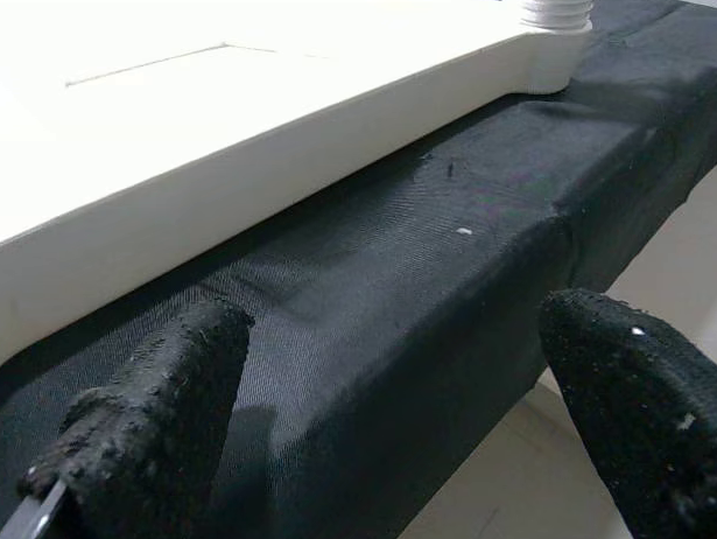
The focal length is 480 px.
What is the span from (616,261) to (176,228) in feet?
0.749

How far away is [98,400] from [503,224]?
155 mm

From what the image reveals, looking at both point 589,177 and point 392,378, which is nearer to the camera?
point 392,378

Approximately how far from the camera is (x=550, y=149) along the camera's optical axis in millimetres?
232

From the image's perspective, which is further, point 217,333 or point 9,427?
point 9,427

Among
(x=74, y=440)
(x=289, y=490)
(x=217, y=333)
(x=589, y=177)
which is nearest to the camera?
(x=74, y=440)

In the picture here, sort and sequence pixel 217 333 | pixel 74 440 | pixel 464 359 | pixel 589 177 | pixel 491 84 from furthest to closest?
pixel 491 84 → pixel 589 177 → pixel 464 359 → pixel 217 333 → pixel 74 440

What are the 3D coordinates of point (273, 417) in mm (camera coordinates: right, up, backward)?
(-22, -38, -121)

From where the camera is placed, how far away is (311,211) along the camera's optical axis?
0.188m

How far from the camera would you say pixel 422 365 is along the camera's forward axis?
14.4 centimetres

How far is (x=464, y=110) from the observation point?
0.254 meters

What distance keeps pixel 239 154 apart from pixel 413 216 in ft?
0.229

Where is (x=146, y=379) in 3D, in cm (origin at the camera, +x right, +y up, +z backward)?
(-2.9, -1.5, -6.5)

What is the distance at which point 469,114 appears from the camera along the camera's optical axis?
0.262 metres

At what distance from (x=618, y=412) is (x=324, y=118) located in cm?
14.4

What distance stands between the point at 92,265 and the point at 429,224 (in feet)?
0.377

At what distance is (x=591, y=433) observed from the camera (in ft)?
0.271

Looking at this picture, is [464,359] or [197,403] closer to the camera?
[197,403]

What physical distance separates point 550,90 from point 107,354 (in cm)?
27.9

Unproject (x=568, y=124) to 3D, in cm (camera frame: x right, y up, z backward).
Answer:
(11.4, 7.9, -25.5)

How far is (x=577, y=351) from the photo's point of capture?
3.44 inches

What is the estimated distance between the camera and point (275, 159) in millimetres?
172

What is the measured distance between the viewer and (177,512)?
0.068m
